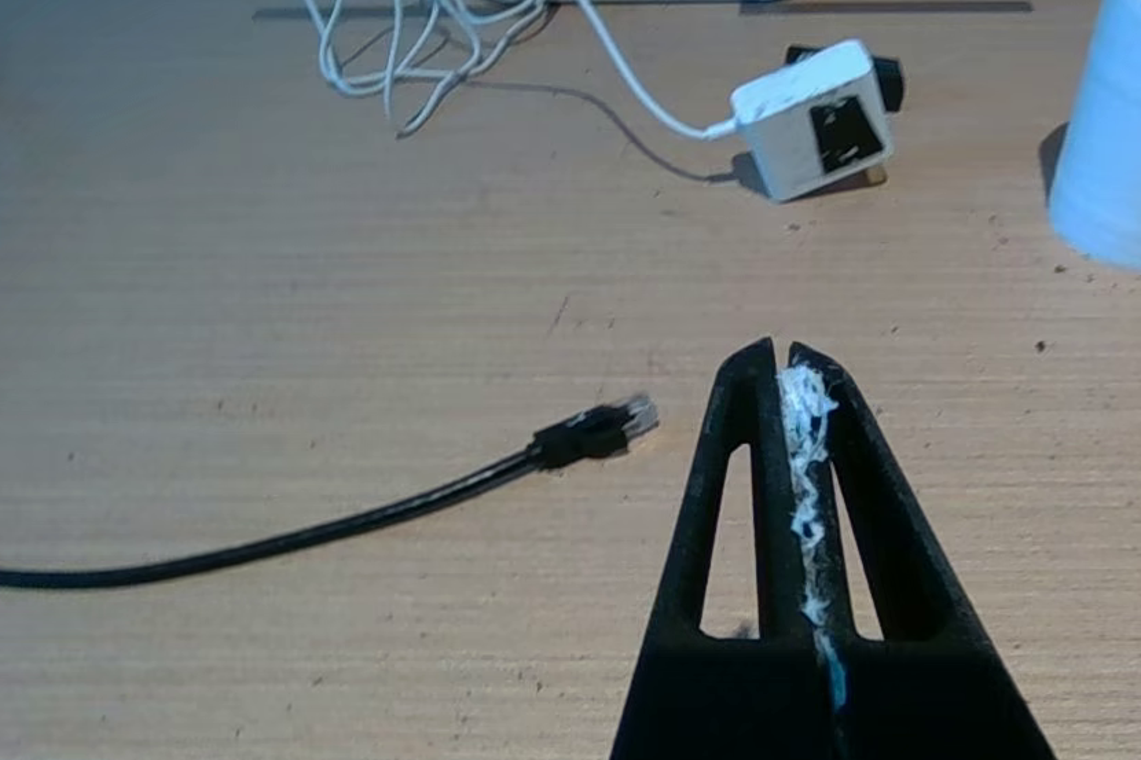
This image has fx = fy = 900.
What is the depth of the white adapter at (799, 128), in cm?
37.9
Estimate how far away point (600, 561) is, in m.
0.284
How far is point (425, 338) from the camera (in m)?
0.355
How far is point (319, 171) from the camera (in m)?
0.434
